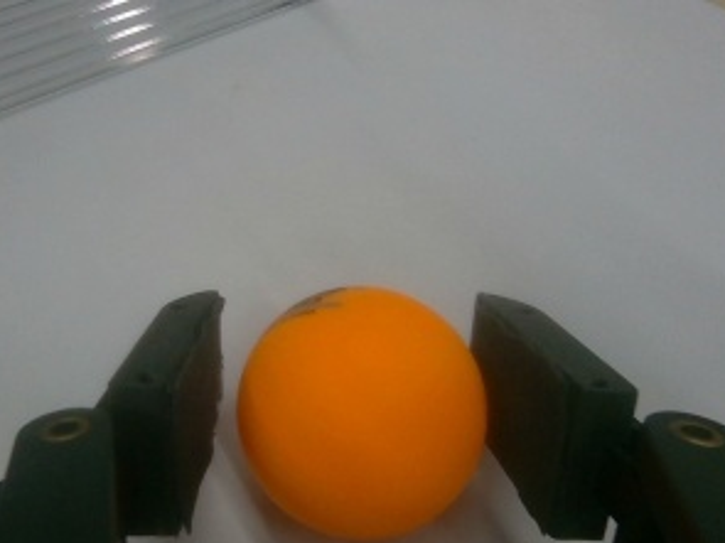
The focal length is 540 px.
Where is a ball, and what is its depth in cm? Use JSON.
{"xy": [362, 411], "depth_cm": 6.9}
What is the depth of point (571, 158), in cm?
15.3
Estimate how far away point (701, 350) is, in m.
0.120
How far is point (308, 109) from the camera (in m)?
0.166
